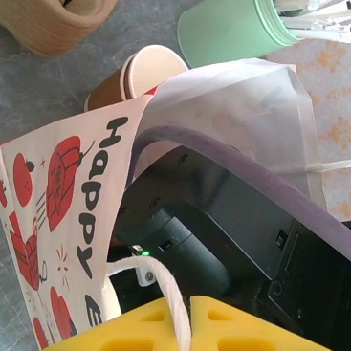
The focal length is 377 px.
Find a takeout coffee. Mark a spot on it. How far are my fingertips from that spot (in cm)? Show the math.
Where the fingertips would meet: at (185, 316), depth ≈ 9.4 cm
Takeout coffee: at (139, 76), depth ≈ 35.7 cm
Ahead = object depth - fingertip depth = 35.7 - 9.4 = 26.3 cm
Right of the fingertips ≈ -4.0 cm
Down from the fingertips ≈ -13.0 cm
Distance = √(ahead² + right² + down²) = √(26.3² + (-4.0)² + (-13.0)²) = 29.6 cm
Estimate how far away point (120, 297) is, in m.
0.243
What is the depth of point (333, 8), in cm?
47.4
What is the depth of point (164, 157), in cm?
19.2
